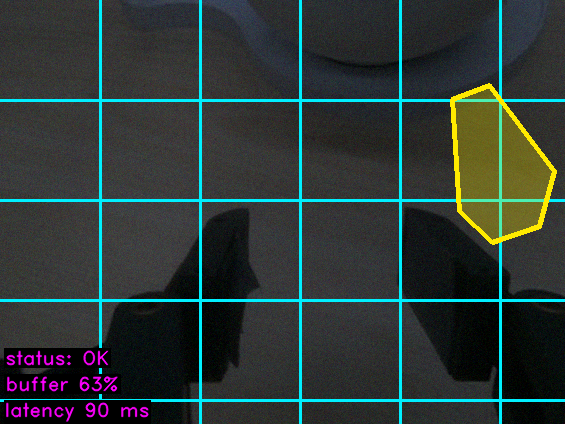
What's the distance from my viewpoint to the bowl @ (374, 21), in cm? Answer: 13.9 centimetres
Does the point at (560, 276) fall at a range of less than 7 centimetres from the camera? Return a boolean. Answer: False
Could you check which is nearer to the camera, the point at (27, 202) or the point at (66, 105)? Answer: The point at (27, 202)
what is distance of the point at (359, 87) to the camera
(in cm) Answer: 18.0 centimetres
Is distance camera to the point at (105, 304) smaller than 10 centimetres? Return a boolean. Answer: False
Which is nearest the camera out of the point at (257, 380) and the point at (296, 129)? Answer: The point at (257, 380)
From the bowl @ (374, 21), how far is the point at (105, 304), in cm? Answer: 15.4 centimetres
